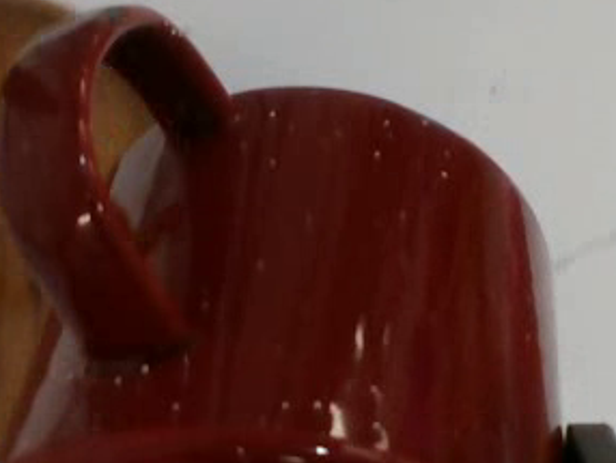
Operator: Need to know if the spot at (214, 110) is further from the camera than the spot at (449, 429).
Robot: Yes.
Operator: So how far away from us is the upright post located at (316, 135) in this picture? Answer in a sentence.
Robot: I can't answer that: there isn't an upright post in the photo.
Operator: Point to the red mug, then give the depth in cm.
Robot: (317, 339), 14.1 cm
